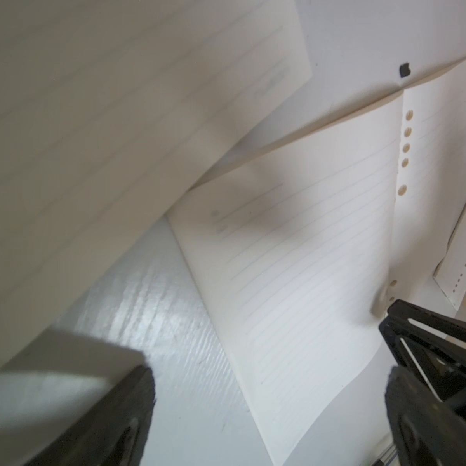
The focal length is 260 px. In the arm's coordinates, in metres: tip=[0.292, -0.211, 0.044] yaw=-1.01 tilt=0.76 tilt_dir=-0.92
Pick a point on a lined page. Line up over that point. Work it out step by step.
Lined page: pixel (283, 230)
Spot straight below the gripper: (223, 331)
Error right in the image ≈ 0.035 m
Error up in the image ≈ 0.037 m
Image right, in the arm's axes = (cos(yaw), sin(yaw)) = (cos(-1.01), sin(-1.01)) = (0.532, -0.847)
Image up, in the arm's axes = (-sin(yaw), cos(yaw)) = (0.847, 0.532)
Move = error right · image right + error up · image up = 0.035 · (0.532, -0.847) + 0.037 · (0.847, 0.532) = (0.050, -0.010) m
New position = tip + move = (0.292, -0.211) + (0.050, -0.010) = (0.342, -0.221) m
Distance to move = √(0.050² + (-0.010)²) = 0.051 m
Lined up before the move (within 0.02 m)? 0.051 ≥ 0.02, so no
